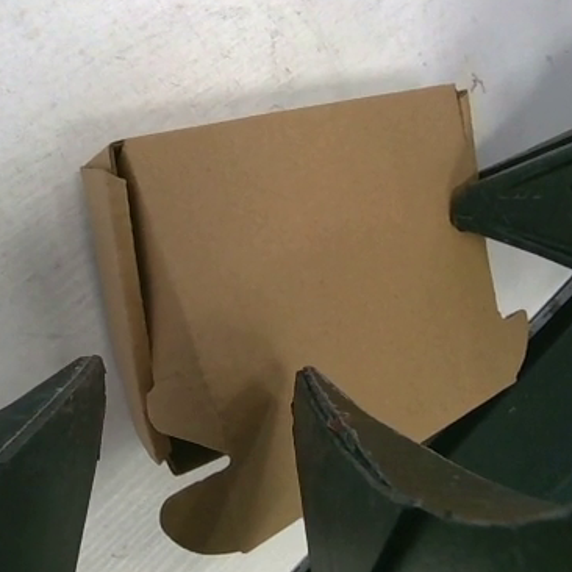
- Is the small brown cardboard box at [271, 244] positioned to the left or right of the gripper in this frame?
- Right.
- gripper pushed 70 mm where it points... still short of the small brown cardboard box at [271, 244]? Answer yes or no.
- No.
